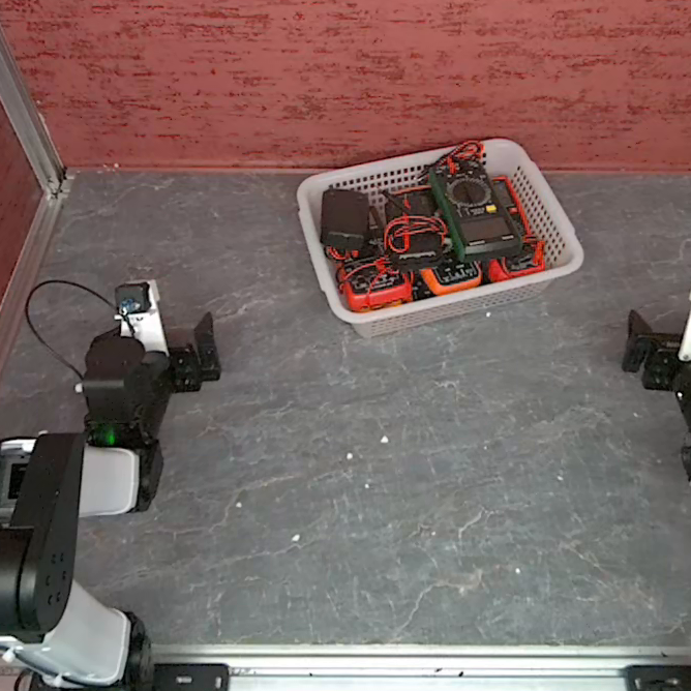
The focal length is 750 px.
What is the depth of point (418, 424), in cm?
95.4
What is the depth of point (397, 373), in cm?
100.0
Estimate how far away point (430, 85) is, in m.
1.134
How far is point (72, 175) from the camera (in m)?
1.243
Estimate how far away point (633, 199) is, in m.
1.216
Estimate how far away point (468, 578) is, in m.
0.839
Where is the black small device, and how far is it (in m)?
(342, 217), 1.061 m
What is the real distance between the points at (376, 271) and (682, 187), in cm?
57.6
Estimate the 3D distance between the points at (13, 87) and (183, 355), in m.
0.545
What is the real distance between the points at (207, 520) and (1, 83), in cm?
70.0
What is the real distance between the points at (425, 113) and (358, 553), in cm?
65.1
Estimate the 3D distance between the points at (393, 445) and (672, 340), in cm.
35.6
